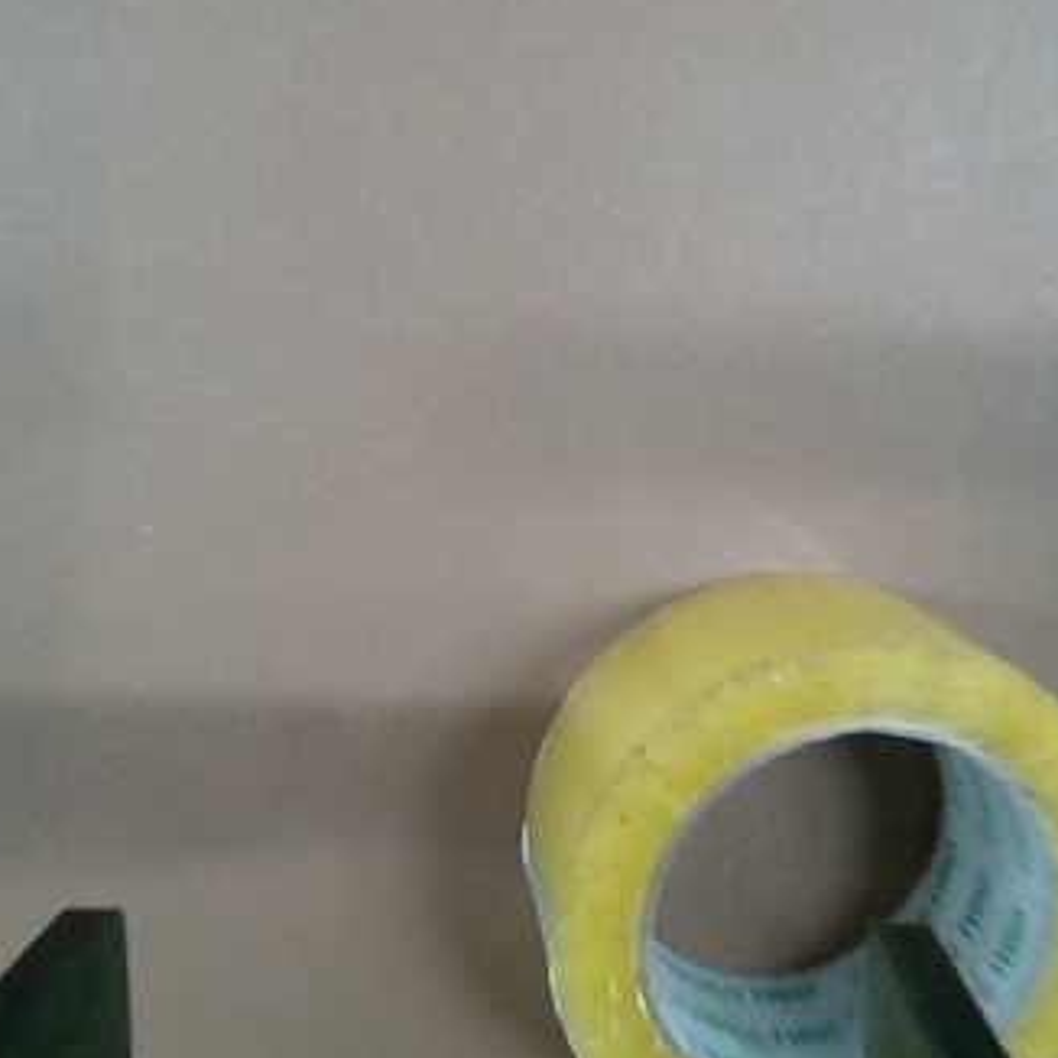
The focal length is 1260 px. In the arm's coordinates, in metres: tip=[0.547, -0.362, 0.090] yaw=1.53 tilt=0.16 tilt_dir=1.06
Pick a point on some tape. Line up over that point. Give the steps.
Tape: pixel (832, 881)
Going straight down, the gripper lands at: (462, 748)
Offset right in the image ~ 0.079 m
Offset up in the image ~ -0.036 m
Image right, in the arm's axes = (cos(yaw), sin(yaw)) = (cos(1.53), sin(1.53)) = (0.041, 0.999)
Image up, in the arm's axes = (-sin(yaw), cos(yaw)) = (-0.999, 0.041)
Move = offset right * image right + offset up * image up = 0.079 * (0.041, 0.999) + (-0.036) * (-0.999, 0.041) = (0.039, 0.077) m
Target = tip + move = (0.547, -0.362) + (0.039, 0.077) = (0.586, -0.285) m
Length of the move = sqrt(0.039**2 + 0.077**2) = 0.086 m
Lined up already (within 0.02 m)? 0.086 >= 0.02, so no
